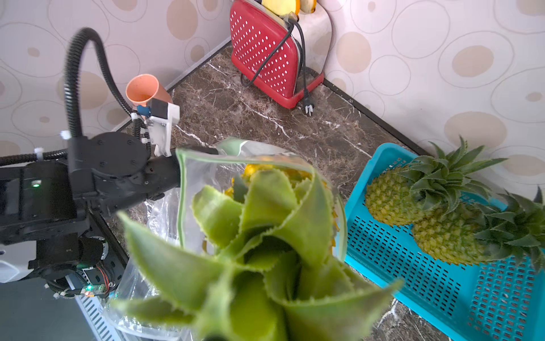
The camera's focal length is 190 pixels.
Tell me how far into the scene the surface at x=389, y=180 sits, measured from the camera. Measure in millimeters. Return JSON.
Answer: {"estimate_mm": 389}
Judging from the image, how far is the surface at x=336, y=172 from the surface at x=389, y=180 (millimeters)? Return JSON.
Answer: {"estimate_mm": 146}
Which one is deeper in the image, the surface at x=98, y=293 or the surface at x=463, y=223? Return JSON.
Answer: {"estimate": "surface at x=98, y=293"}
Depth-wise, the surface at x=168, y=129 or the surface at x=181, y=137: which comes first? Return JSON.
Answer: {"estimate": "surface at x=168, y=129"}
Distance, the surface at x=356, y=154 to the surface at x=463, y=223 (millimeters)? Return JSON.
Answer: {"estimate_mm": 258}
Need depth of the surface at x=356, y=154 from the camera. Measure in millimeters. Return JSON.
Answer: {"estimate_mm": 535}
